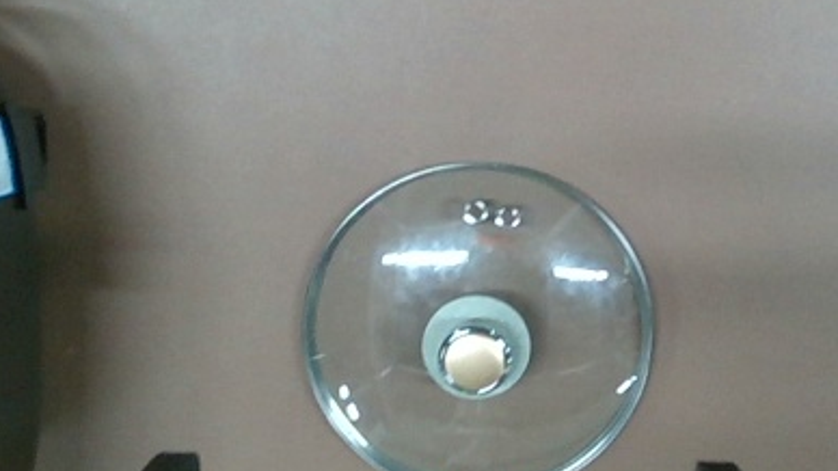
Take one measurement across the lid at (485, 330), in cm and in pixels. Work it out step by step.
Actual size ≈ 24.2 cm
Edge pixels: (305, 330), (653, 330)
Size in the image = 653 − 305 = 348 px
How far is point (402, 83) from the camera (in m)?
0.558
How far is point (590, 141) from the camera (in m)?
0.565
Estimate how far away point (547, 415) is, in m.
0.593
